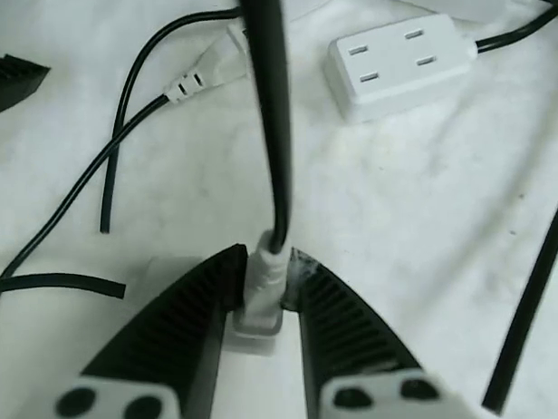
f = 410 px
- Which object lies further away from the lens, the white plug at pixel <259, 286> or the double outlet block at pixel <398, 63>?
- the double outlet block
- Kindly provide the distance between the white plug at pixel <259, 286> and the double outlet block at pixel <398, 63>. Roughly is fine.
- approximately 94 mm
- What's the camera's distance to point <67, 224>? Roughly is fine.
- approximately 152 mm
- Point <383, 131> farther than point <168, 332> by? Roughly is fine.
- approximately 62 mm
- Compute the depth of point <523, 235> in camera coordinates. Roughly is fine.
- approximately 146 mm
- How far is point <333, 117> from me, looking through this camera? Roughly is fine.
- approximately 157 mm
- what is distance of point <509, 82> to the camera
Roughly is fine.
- approximately 157 mm
